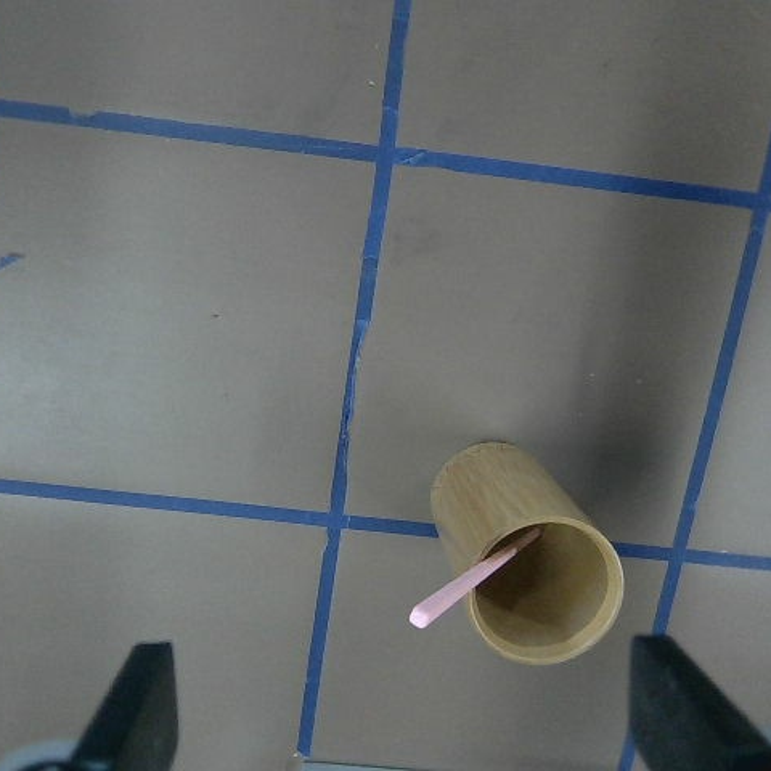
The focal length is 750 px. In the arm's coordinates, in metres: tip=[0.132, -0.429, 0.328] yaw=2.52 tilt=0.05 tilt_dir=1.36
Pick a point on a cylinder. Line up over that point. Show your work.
Cylinder: pixel (548, 606)
Spot straight below the gripper: (352, 396)
Error right in the image ~ 0.107 m
Error up in the image ~ -0.110 m
Image right, in the arm's axes = (cos(yaw), sin(yaw)) = (cos(2.52), sin(2.52)) = (-0.813, 0.582)
Image up, in the arm's axes = (-sin(yaw), cos(yaw)) = (-0.582, -0.813)
Move = error right * image right + error up * image up = 0.107 * (-0.813, 0.582) + (-0.110) * (-0.582, -0.813) = (-0.023, 0.152) m
Goal = tip + move = (0.132, -0.429) + (-0.023, 0.152) = (0.109, -0.277) m
Distance to move = sqrt((-0.023)**2 + 0.152**2) = 0.154 m
Lined up to begin with (within 0.02 m)? 0.154 >= 0.02, so no
